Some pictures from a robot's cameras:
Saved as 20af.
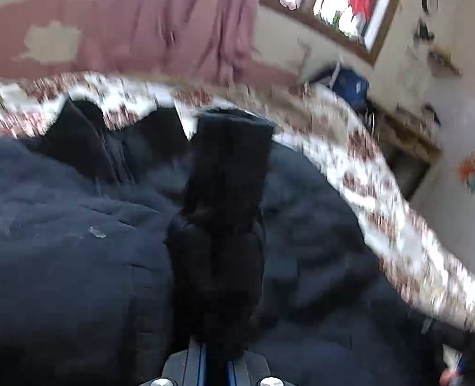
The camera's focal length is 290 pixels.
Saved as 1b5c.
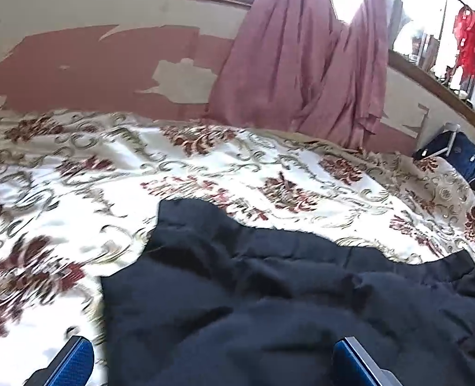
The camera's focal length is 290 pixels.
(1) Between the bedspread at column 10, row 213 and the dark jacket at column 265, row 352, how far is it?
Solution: 46.1 cm.
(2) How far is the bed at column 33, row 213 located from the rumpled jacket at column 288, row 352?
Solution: 38.6 cm.
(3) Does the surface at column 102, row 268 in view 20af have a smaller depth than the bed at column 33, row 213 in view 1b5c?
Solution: Yes.
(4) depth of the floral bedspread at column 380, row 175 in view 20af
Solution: 96.5 cm.
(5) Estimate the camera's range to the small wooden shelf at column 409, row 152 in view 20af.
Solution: 161.5 cm.
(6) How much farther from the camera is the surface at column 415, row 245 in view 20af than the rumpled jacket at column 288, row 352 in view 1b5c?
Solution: 39.3 cm.
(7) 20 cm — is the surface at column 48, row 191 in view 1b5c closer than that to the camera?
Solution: No.
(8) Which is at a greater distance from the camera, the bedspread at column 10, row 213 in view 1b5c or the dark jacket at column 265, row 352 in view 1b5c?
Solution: The bedspread.
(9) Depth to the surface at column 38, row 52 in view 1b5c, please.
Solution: 75.6 cm.
